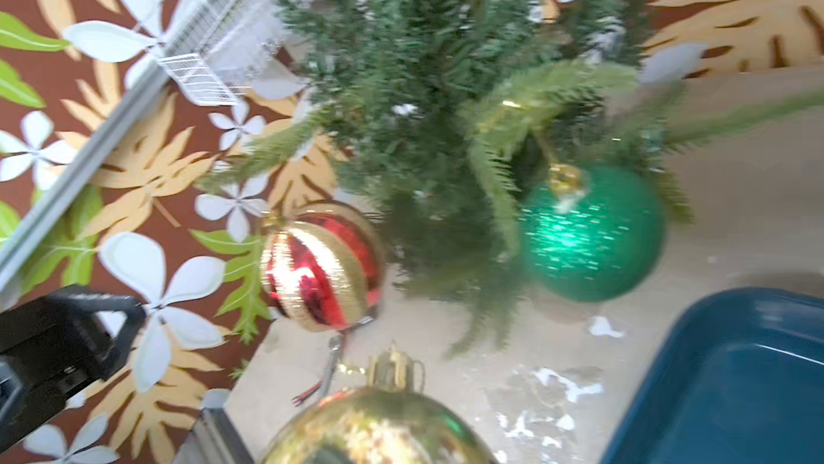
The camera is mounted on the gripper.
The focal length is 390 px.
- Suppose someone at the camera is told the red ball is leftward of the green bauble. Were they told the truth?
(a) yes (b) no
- a
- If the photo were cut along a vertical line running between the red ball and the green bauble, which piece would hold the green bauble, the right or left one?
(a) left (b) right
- b
